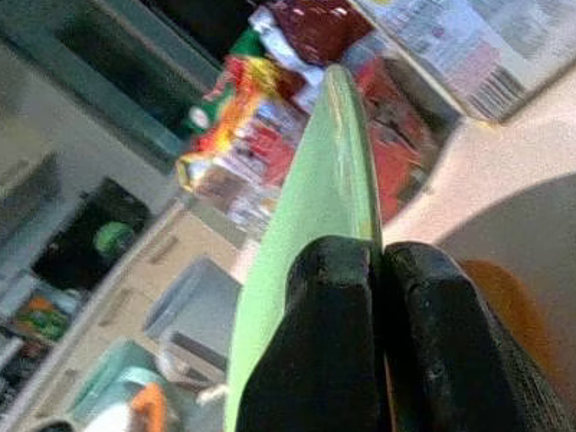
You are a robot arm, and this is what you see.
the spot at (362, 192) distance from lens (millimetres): 112
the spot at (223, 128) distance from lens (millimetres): 570
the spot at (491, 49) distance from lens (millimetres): 338
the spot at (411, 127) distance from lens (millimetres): 406
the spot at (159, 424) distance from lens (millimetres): 366
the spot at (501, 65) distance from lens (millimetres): 342
